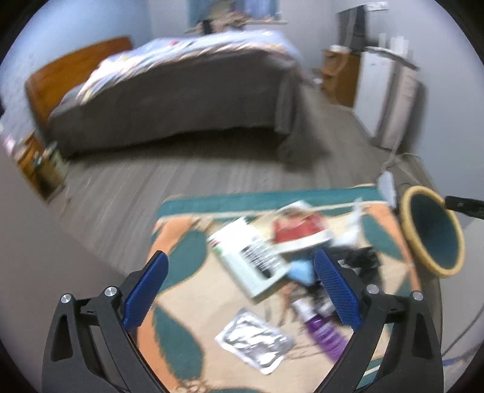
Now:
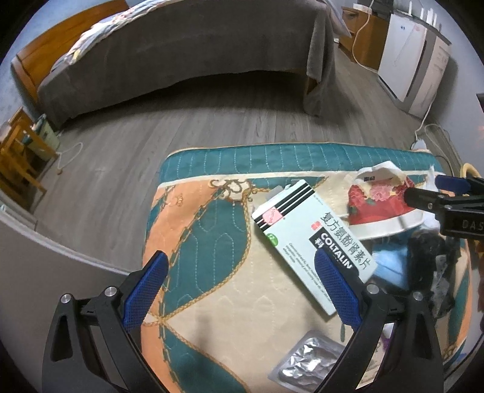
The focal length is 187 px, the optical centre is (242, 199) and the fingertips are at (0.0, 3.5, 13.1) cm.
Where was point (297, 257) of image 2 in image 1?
[236, 263]
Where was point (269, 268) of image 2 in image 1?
[218, 269]
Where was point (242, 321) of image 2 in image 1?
[201, 300]
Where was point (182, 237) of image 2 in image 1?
[170, 250]
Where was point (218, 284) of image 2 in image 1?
[188, 277]
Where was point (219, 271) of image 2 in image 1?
[189, 270]
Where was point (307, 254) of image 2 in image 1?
[239, 260]
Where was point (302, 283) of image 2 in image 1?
[239, 278]
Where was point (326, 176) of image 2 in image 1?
[262, 214]
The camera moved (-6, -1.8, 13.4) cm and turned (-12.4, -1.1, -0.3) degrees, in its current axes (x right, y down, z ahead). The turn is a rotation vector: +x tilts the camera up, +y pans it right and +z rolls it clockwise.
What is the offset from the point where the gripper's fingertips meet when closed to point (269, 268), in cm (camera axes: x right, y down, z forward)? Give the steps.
Same point in image 1: (218, 269)
Lens distortion: too large to triangulate
Depth ~ 17.3 cm
Right of the camera ~ 2.6 cm
Down from the camera ~ 6.8 cm
From the fingertips = (right, down, depth) - fingertips = (2.6, 6.8, 17.3) - (0.0, 3.5, 13.1) = (2.6, 3.3, 4.2) cm
Between the fingers? no
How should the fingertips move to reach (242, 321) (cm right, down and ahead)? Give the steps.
Same point in image 1: (201, 300)
Lens distortion: noticeable, but triangulation still works here
Without the rotation = (201, 300) rotated by (12.4, 1.1, 0.3) degrees = (208, 252)
Disparity in y = 252 - 321 = -69 px
Pixels from centre = 252 - 199 = 53 px
Depth = (focal length * move down - pixels from centre * move ahead) / disparity = (187 * (-1.8) - 53 * 13.4) / (-69) = (-336.6 - 710.2) / (-69) = -1046.8 / (-69) = 15.2 cm
Right of the camera ~ 0.0 cm
Down from the camera ~ 11.7 cm
From the fingertips = (right, down, depth) - fingertips = (0.0, 11.7, 15.2) - (0.0, 3.5, 13.1) = (0.0, 8.2, 2.1) cm
Between the fingers? no
